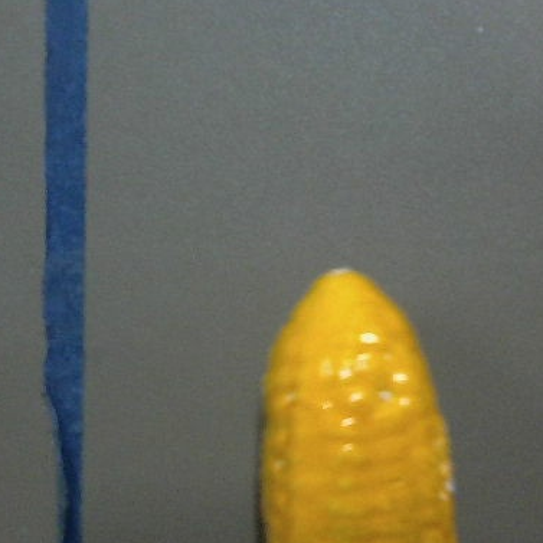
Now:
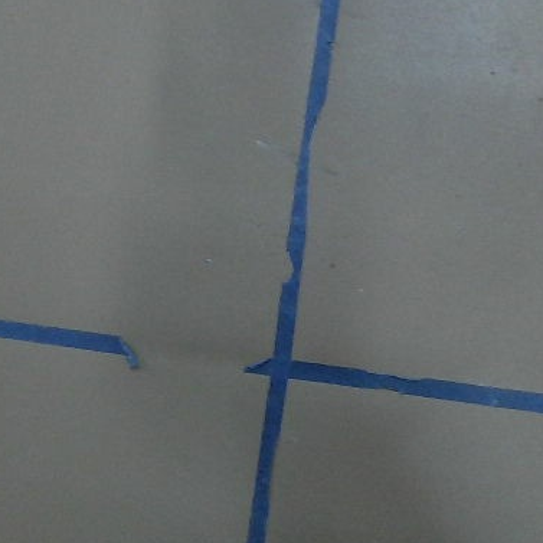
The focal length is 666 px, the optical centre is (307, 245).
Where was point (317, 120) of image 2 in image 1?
out of view
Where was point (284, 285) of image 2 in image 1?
out of view
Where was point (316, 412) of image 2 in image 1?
out of view
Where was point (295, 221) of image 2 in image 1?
out of view
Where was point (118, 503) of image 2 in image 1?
out of view
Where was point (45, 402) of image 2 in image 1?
out of view
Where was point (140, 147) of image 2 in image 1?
out of view
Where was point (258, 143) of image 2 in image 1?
out of view
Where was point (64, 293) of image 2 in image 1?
out of view
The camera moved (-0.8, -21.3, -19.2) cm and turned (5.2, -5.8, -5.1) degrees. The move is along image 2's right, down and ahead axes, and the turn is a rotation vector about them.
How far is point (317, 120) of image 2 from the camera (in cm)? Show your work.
In image 1: out of view, so can't triangulate
Estimated depth ≈ 35.9 cm
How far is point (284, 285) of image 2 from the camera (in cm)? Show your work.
In image 1: out of view, so can't triangulate
Estimated depth ≈ 35.9 cm
